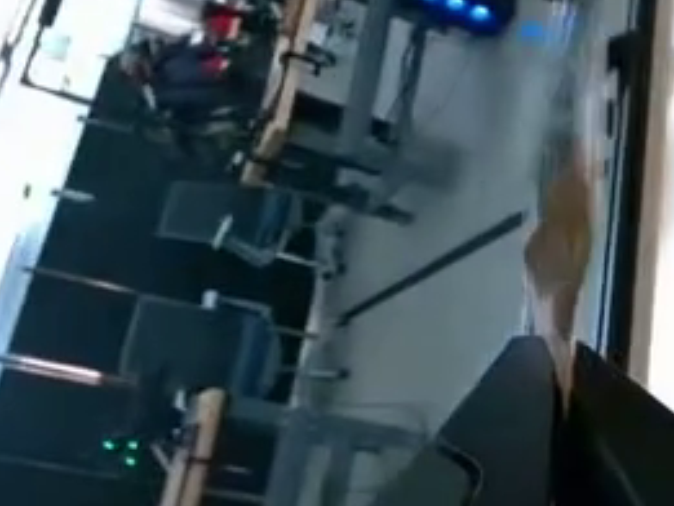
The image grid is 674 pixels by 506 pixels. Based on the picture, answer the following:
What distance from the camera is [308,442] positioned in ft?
10.61

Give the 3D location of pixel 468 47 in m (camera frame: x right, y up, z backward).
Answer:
(0.682, 1.055, -4.239)

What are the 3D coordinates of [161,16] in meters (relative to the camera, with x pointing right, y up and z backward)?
(-0.904, 1.254, -4.637)

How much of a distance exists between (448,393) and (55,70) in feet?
8.87

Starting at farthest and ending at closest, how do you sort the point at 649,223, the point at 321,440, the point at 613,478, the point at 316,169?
the point at 316,169 → the point at 321,440 → the point at 649,223 → the point at 613,478

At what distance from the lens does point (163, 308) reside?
15.115 feet

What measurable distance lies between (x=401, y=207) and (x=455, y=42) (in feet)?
3.08

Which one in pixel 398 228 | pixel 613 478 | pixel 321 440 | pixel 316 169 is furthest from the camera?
pixel 398 228

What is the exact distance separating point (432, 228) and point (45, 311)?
200.1cm

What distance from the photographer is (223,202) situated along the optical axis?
15.876ft

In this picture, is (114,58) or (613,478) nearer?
(613,478)

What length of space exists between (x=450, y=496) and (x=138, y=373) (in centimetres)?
452.2

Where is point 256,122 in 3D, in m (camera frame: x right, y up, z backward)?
(-0.364, 0.627, -4.139)

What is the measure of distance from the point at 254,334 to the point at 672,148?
4175mm

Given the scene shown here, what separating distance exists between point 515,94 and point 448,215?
667 mm

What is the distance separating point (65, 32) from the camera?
15.030ft

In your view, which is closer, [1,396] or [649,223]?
[649,223]

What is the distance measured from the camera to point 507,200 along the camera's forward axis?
3188mm

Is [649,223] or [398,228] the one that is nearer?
[649,223]

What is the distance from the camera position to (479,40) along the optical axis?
13.548 ft

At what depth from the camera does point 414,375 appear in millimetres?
3636

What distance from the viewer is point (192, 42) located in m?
4.40

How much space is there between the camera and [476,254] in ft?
11.10
